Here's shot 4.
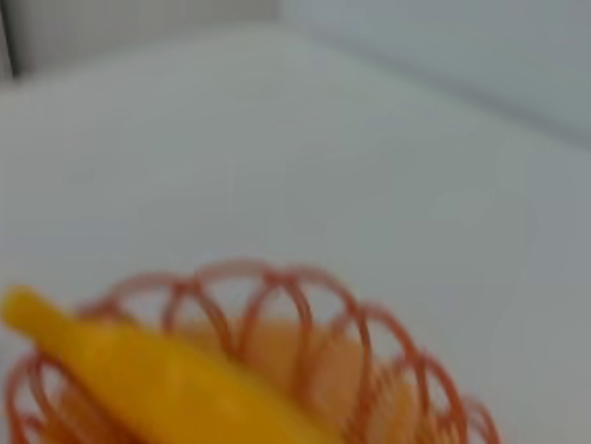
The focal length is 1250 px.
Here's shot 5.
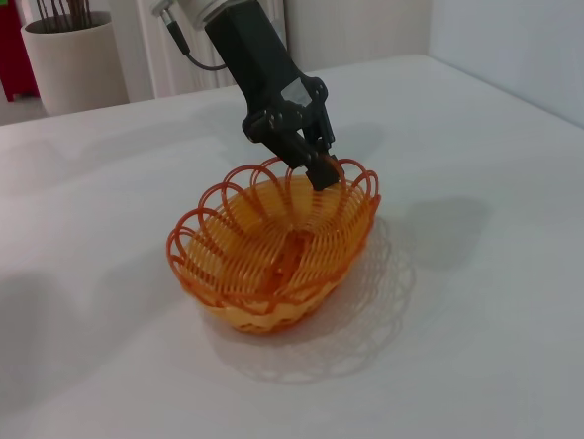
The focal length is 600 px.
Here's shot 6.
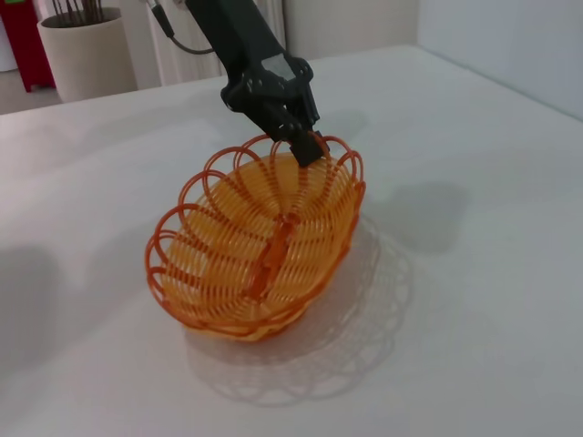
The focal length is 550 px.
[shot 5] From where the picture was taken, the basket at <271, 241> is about 42 centimetres away.
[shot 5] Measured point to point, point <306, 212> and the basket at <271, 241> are 3 centimetres apart.
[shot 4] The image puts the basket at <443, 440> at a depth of 37 centimetres.
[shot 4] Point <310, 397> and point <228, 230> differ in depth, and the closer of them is point <310, 397>.
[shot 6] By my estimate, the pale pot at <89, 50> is 170 centimetres from the camera.
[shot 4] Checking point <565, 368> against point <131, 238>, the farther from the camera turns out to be point <131, 238>.
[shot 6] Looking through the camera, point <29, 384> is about 31 centimetres away.
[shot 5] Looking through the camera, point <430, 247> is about 42 centimetres away.
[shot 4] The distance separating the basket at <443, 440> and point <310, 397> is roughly 4 centimetres.
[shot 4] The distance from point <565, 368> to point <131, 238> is 21 centimetres.
